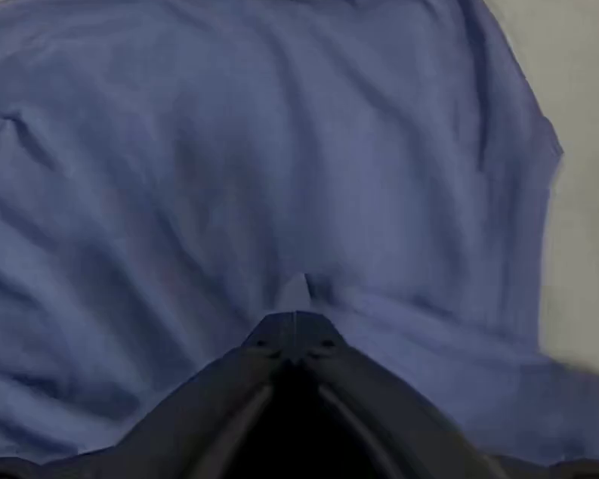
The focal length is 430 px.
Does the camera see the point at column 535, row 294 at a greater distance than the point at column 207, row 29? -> No
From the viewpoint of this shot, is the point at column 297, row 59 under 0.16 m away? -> No
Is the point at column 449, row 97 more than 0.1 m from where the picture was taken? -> Yes
